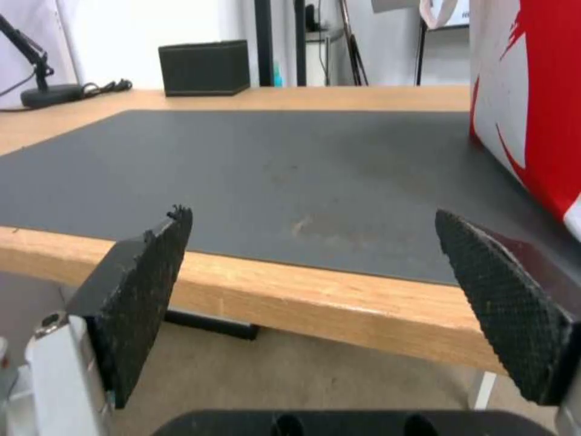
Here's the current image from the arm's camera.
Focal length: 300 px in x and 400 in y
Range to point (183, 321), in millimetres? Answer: 1321
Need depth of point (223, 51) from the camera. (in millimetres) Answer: 711
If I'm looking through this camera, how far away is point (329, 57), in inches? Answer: 76.2
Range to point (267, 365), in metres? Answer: 1.144
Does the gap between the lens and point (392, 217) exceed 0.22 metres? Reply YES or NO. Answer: YES
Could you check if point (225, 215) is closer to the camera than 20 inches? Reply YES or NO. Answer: YES
